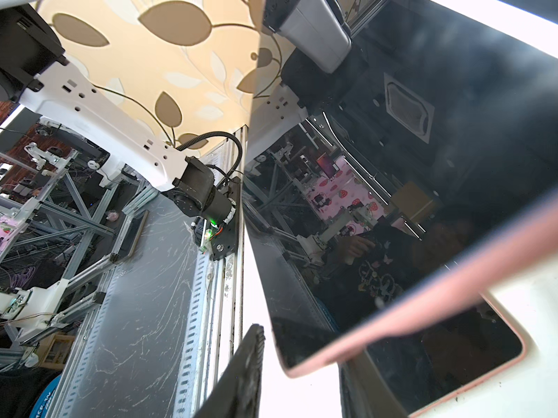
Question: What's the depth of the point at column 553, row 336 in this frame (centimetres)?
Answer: 18.2

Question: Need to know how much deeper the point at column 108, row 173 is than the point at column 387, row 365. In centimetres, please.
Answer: 100.5

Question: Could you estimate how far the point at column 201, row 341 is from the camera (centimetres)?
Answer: 41.3

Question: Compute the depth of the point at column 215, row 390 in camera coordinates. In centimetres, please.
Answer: 6.4

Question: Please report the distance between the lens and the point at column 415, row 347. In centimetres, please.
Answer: 23.1

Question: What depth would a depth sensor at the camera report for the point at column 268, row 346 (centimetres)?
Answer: 34.3

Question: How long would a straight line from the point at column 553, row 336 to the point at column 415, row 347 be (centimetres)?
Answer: 11.1

